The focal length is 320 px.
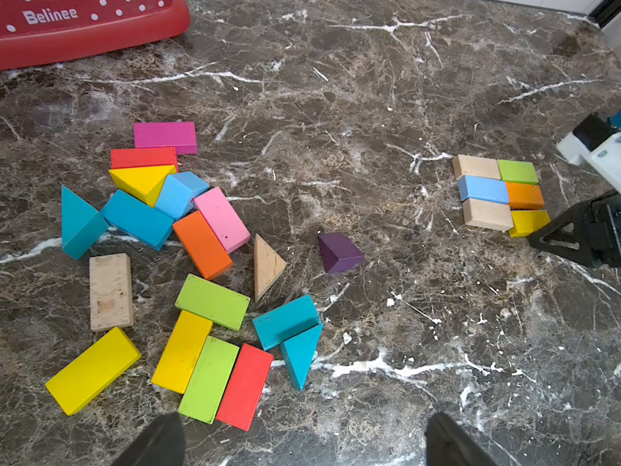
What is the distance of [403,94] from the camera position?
1.529 ft

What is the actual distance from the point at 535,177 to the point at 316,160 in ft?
1.01

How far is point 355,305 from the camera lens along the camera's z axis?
331 millimetres

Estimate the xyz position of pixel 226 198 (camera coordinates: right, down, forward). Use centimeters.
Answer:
(-9.0, -3.4, 33.9)

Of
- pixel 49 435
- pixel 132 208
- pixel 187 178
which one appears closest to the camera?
pixel 49 435

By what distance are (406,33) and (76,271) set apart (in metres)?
0.54

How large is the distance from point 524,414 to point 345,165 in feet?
1.06

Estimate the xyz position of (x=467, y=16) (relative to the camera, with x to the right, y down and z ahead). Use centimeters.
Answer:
(27.1, -35.0, 57.8)

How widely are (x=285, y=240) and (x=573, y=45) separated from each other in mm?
689

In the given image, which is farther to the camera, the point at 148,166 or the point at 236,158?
the point at 236,158

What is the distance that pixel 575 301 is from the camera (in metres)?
0.41

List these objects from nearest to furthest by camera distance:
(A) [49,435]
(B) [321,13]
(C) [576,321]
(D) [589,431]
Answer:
(A) [49,435] → (D) [589,431] → (C) [576,321] → (B) [321,13]

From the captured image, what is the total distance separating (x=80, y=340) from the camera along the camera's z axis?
0.26 metres

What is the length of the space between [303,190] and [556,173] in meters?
0.40

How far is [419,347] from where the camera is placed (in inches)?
13.08

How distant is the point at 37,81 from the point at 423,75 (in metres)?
0.49

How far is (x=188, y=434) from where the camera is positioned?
0.25 meters

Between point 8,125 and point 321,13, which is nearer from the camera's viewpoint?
point 8,125

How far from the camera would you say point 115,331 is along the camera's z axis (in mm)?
254

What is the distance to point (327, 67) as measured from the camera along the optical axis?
448mm

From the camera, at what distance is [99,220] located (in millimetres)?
280

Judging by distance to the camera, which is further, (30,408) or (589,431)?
(589,431)

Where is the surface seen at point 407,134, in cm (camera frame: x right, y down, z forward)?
(13.0, -12.3, 44.0)
